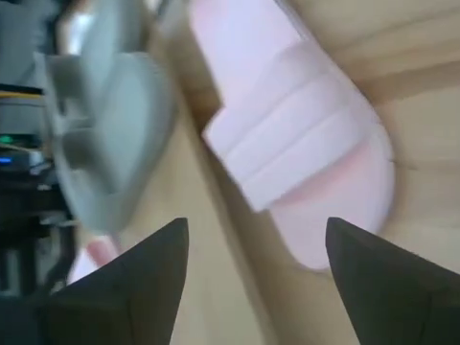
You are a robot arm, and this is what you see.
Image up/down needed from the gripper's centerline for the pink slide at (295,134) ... Up
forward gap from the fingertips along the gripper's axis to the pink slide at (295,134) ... 8.5cm
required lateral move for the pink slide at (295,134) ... Right
